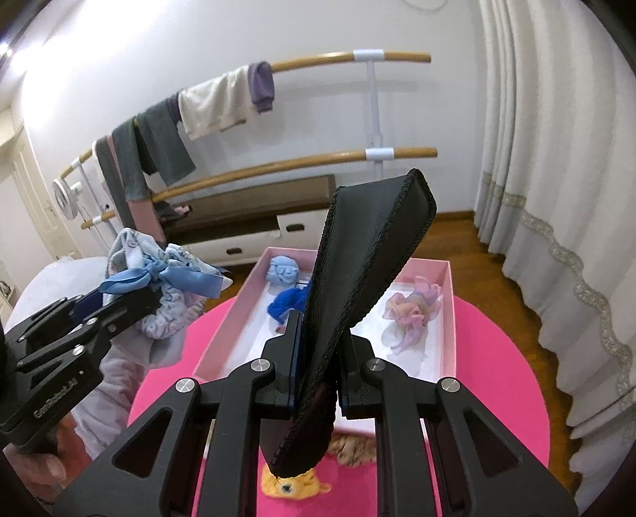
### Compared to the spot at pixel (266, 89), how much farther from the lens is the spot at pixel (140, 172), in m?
0.249 meters

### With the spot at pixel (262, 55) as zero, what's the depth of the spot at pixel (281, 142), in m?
0.399 meters

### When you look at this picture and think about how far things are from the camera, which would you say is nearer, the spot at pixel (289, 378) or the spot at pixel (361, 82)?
the spot at pixel (289, 378)

